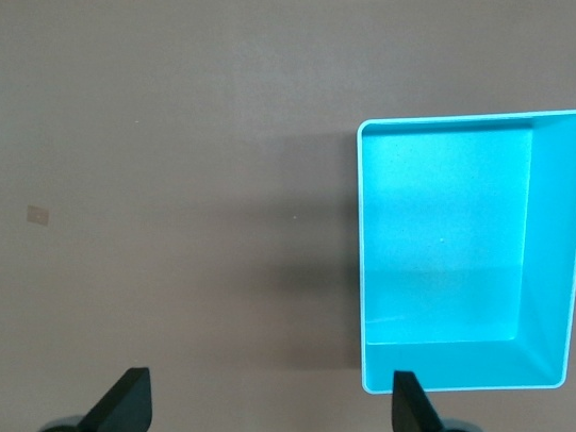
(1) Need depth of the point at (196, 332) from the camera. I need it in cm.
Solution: 59.1
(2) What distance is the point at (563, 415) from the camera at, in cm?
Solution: 58.0
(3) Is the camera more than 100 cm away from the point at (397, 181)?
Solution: no
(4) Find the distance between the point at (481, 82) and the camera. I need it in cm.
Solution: 50.3
